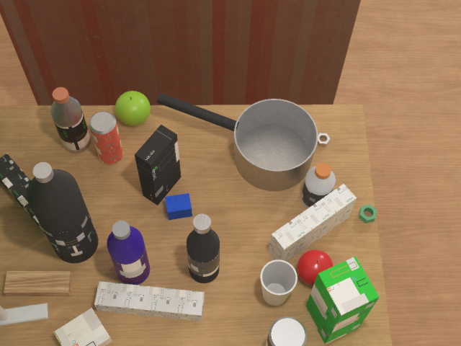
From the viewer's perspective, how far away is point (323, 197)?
4.574 feet

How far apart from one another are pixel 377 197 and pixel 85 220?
44.04 inches

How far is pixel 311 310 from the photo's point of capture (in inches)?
52.07

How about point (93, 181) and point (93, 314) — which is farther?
point (93, 181)

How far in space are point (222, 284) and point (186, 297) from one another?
8.8cm

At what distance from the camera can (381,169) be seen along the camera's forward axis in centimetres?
219.3

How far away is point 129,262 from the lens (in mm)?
1262

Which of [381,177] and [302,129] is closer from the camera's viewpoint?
[302,129]

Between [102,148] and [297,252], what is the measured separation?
44.5 cm

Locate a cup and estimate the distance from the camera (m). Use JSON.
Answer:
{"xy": [277, 281], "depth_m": 1.371}

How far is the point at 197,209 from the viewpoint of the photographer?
1453 mm

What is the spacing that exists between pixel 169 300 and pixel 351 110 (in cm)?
59.1

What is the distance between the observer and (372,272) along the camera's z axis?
139.7 centimetres

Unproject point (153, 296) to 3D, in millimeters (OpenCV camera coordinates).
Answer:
(-144, 231, 1323)

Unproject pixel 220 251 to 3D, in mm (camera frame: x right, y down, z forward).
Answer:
(-19, 156, 1411)

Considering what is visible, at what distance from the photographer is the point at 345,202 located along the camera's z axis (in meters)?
1.36

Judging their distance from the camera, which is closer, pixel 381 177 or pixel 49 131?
pixel 49 131

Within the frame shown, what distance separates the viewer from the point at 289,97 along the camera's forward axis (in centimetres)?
200.4
